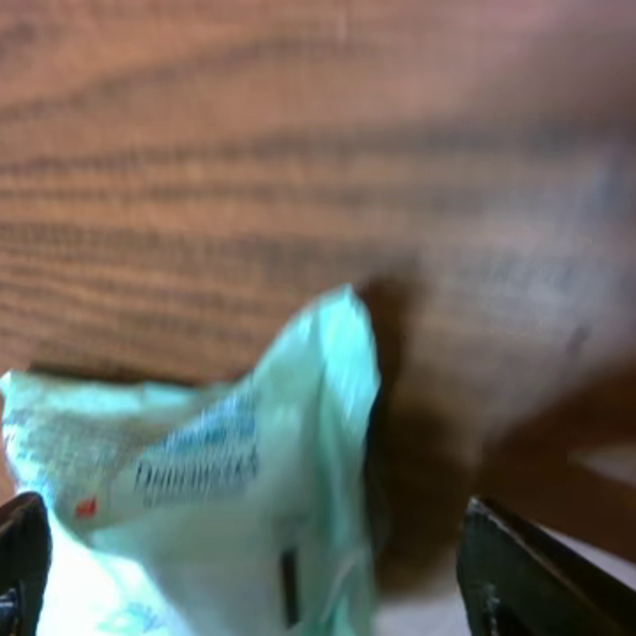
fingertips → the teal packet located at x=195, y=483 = 0.020 metres.
